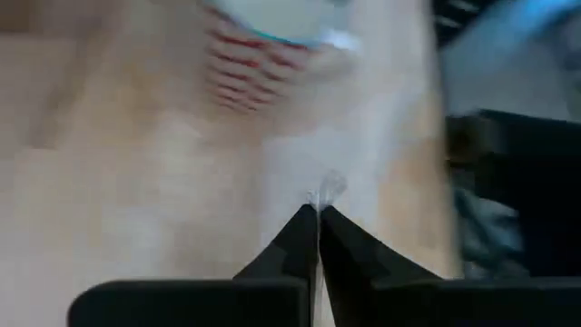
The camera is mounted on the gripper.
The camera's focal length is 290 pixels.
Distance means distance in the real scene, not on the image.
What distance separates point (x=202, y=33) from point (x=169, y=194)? Best guess: 16.8 centimetres.
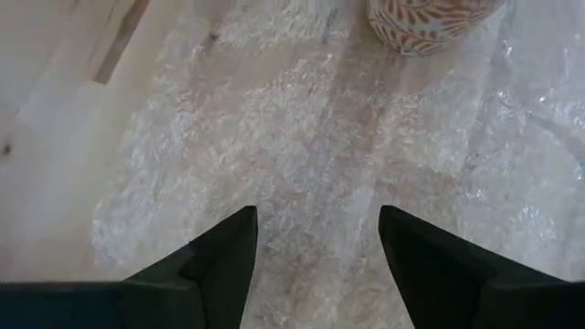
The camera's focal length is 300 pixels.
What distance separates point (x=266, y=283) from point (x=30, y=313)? Best guess: 13.6 centimetres.
